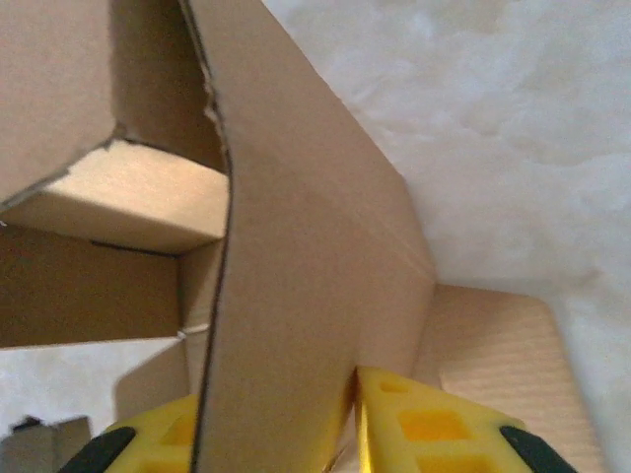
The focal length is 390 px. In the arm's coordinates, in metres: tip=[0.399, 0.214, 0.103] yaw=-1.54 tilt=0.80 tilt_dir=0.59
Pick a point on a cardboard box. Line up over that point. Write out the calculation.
Cardboard box: pixel (316, 286)
Going straight down, the gripper lands at: (414, 357)
Error right in the picture ≈ 0.011 m (measured in the arm's xy plane; from this camera angle, the point appears left of the landing spot)
Error up in the picture ≈ 0.023 m
Picture right, in the arm's axes = (cos(yaw), sin(yaw)) = (cos(-1.54), sin(-1.54)) = (0.031, -1.000)
Picture up, in the arm's axes = (-sin(yaw), cos(yaw)) = (1.000, 0.031)
Move = error right × picture right + error up × picture up = 0.011 × (0.031, -1.000) + 0.023 × (1.000, 0.031) = (0.023, -0.010) m
New position = tip + move = (0.399, 0.214) + (0.023, -0.010) = (0.422, 0.204) m
Distance to move = √(0.023² + (-0.010)²) = 0.025 m
Lined up before the move (within 0.02 m)? 0.025 ≥ 0.02, so no
